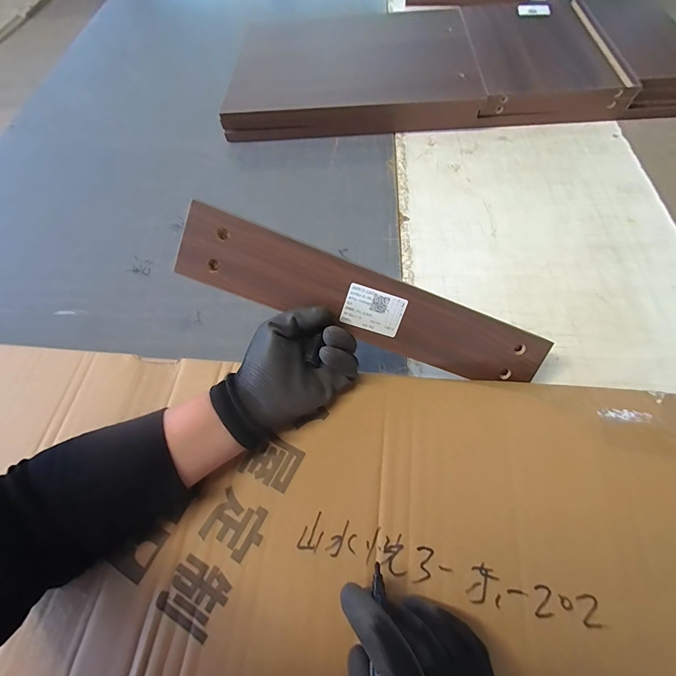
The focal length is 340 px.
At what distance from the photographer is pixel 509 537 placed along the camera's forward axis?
0.273 m

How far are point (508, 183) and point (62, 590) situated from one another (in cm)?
73.7

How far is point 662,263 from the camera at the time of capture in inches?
18.12

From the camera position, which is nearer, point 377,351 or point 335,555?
point 335,555

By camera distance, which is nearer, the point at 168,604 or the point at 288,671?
the point at 288,671

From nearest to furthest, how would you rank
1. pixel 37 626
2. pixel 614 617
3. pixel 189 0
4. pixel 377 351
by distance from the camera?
pixel 614 617 < pixel 37 626 < pixel 377 351 < pixel 189 0

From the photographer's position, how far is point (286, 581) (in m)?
0.271

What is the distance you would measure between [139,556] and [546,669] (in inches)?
12.51

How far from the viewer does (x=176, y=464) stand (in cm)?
27.2

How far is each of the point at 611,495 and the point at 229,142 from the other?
76.7 centimetres

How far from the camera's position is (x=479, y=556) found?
0.883 ft

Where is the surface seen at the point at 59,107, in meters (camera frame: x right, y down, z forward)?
(-0.731, -0.607, 0.894)

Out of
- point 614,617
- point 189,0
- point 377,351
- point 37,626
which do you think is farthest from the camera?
point 189,0

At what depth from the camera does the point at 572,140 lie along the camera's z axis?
1.965 ft

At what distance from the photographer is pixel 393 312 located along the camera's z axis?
336 millimetres

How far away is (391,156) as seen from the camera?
0.606 m

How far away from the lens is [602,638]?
23.8cm

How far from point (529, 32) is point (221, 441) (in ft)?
3.123

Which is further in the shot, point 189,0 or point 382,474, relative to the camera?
point 189,0

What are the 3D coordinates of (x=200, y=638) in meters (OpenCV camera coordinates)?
(-0.104, 0.228, 0.258)

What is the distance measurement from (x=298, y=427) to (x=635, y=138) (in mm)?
2397

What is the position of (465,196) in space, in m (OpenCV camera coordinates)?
(0.205, -0.229, 0.549)

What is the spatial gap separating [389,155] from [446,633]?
0.647 m
